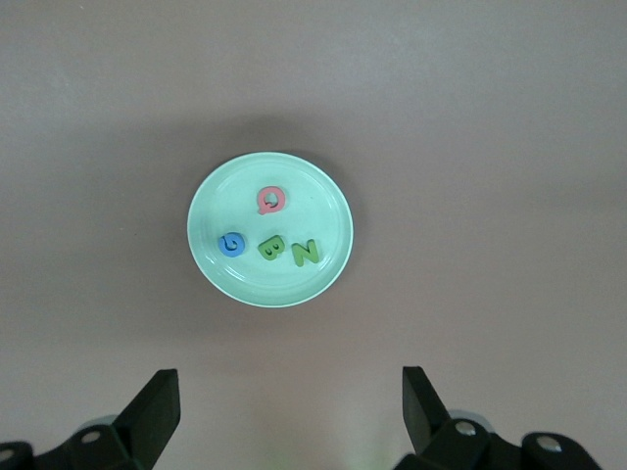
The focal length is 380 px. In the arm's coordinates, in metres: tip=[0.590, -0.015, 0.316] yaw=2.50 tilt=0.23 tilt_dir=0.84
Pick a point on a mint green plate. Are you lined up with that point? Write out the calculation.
Mint green plate: pixel (262, 278)
Going straight down, the gripper lands at: (308, 197)
Error right in the image ≈ -0.063 m
Error up in the image ≈ -0.107 m
Image right, in the arm's axes = (cos(yaw), sin(yaw)) = (cos(2.50), sin(2.50)) = (-0.801, 0.598)
Image up, in the arm's axes = (-sin(yaw), cos(yaw)) = (-0.598, -0.801)
Move = error right × image right + error up × image up = -0.063 × (-0.801, 0.598) + (-0.107) × (-0.598, -0.801) = (0.114, 0.048) m
New position = tip + move = (0.590, -0.015) + (0.114, 0.048) = (0.704, 0.033) m
Distance to move = √(0.114² + 0.048²) = 0.124 m
Lined up (within 0.02 m)? 0.124 ≥ 0.02, so no
